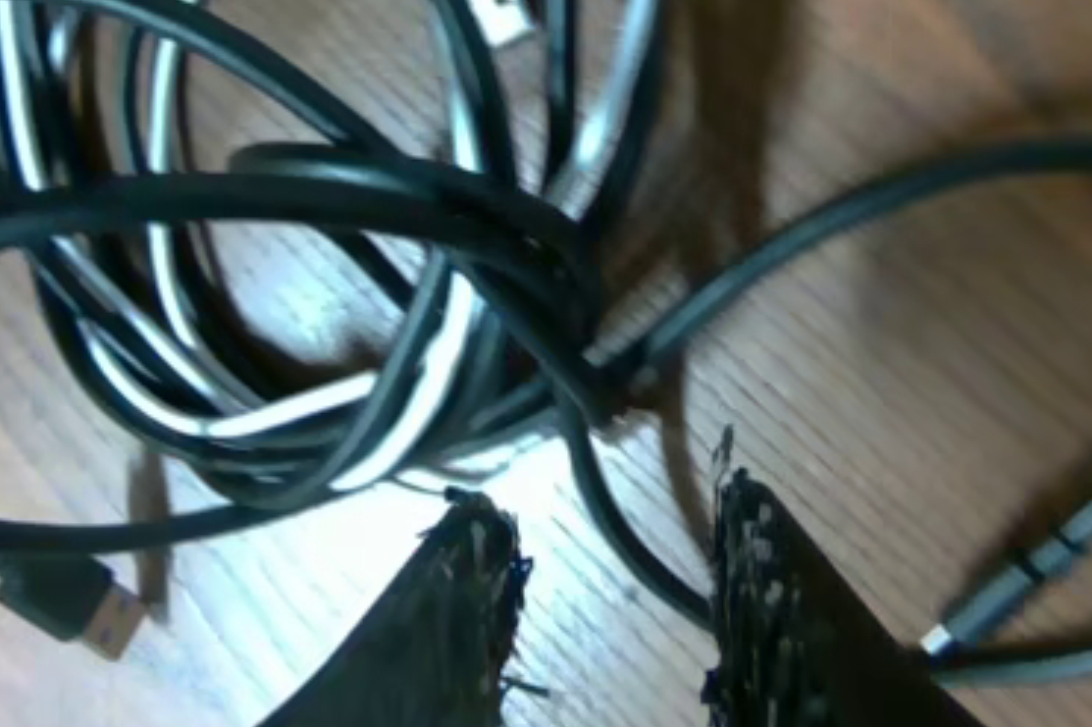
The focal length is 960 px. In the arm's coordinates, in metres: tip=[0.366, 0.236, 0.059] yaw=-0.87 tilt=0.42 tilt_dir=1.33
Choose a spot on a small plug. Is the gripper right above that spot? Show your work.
Small plug: at (1043, 566)
Going straight down, the gripper lands at: (697, 397)
Gap right in the image ≈ 0.054 m
Gap up in the image ≈ -0.022 m
Image right, in the arm's axes = (cos(yaw), sin(yaw)) = (cos(-0.87), sin(-0.87)) = (0.645, -0.764)
Image up, in the arm's axes = (-sin(yaw), cos(yaw)) = (0.764, 0.645)
Move = gap right × image right + gap up × image up = 0.054 × (0.645, -0.764) + (-0.022) × (0.764, 0.645) = (0.018, -0.055) m
New position = tip + move = (0.366, 0.236) + (0.018, -0.055) = (0.384, 0.181) m
Length of the move = √(0.018² + (-0.055)²) = 0.058 m
Lined up (within 0.02 m)? 0.058 ≥ 0.02, so no
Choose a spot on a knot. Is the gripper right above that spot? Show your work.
Knot: at (554, 301)
Going straight down, the gripper lands at: (697, 397)
Gap right in the image ≈ -0.013 m
Gap up in the image ≈ 0.022 m
Image right, in the arm's axes = (cos(yaw), sin(yaw)) = (cos(-0.87), sin(-0.87)) = (0.645, -0.764)
Image up, in the arm's axes = (-sin(yaw), cos(yaw)) = (0.764, 0.645)
Move = gap right × image right + gap up × image up = -0.013 × (0.645, -0.764) + 0.022 × (0.764, 0.645) = (0.008, 0.024) m
New position = tip + move = (0.366, 0.236) + (0.008, 0.024) = (0.374, 0.260) m
Length of the move = √(0.008² + 0.024²) = 0.025 m
Lined up (within 0.02 m)? 0.025 ≥ 0.02, so no
